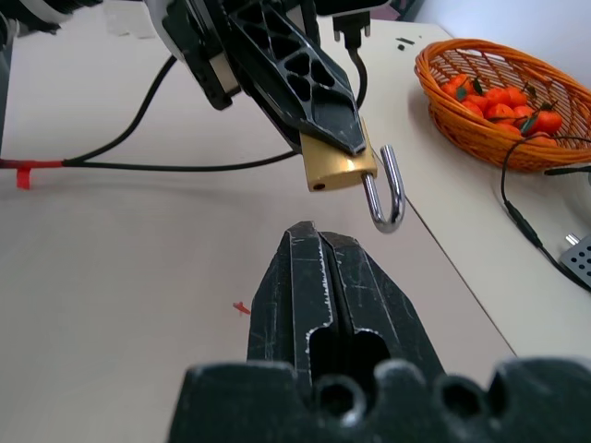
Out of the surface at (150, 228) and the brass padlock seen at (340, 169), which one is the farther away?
the surface at (150, 228)

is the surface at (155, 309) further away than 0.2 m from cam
yes

